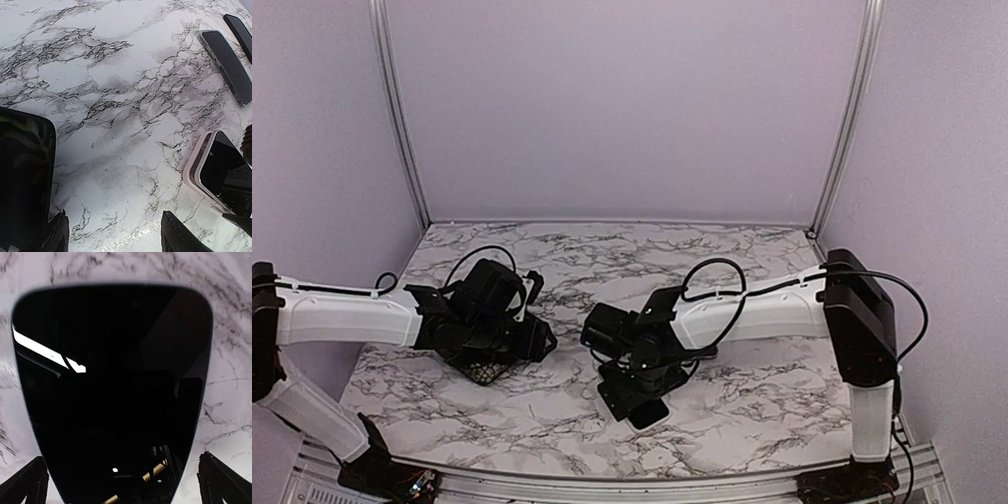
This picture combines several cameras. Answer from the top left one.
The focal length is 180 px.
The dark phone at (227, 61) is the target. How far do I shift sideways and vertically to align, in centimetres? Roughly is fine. right by 20 centimetres and up by 9 centimetres
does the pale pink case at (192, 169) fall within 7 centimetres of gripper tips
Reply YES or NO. NO
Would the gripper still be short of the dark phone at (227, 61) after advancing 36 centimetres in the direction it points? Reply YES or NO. NO
